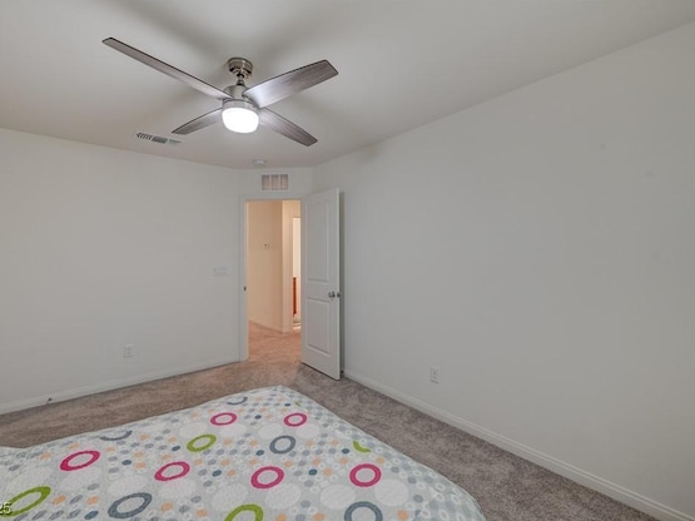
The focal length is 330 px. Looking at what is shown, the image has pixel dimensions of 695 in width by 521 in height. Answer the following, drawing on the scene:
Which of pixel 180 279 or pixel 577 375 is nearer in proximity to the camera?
pixel 577 375

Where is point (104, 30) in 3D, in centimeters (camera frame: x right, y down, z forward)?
(-119, -113, 161)

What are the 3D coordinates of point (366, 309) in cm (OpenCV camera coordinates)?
(19, 51, 349)

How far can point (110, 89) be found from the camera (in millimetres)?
2133

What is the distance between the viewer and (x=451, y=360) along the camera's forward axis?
8.85ft

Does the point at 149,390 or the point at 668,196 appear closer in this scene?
the point at 668,196

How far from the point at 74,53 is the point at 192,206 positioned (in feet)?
7.02

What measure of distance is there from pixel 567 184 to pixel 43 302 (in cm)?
427

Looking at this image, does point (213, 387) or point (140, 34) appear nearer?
point (140, 34)

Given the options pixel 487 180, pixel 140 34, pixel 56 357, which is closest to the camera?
pixel 140 34

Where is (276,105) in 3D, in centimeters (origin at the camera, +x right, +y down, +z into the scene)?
(-53, -115, 246)

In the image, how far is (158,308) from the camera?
3620 mm

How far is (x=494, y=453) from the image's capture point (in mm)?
2299

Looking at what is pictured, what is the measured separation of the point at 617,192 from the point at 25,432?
4328 millimetres

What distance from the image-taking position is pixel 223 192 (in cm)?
404

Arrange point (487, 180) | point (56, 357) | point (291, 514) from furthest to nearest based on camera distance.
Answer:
point (56, 357)
point (487, 180)
point (291, 514)

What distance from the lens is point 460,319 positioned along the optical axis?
2.63 m

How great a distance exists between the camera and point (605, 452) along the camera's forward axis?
6.29 ft

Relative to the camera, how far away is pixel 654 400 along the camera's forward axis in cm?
177

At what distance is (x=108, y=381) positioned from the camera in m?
3.31

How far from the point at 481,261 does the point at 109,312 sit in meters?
3.52

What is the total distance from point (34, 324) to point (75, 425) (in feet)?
3.34

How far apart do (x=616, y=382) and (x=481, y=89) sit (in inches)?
76.9
